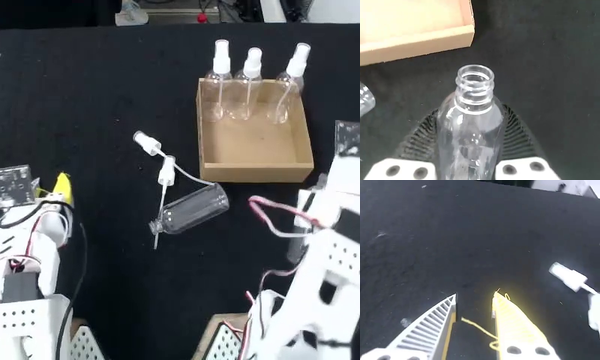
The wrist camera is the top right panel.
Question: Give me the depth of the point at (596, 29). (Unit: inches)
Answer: Approx. 8.7 inches.

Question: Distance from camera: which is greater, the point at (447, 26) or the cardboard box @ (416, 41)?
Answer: The point at (447, 26).

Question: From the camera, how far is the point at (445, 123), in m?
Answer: Approx. 0.109 metres.

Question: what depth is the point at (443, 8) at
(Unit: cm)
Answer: Approx. 20.1 centimetres.

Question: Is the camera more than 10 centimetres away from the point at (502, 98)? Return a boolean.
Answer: True

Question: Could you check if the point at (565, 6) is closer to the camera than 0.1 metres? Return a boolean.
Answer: False

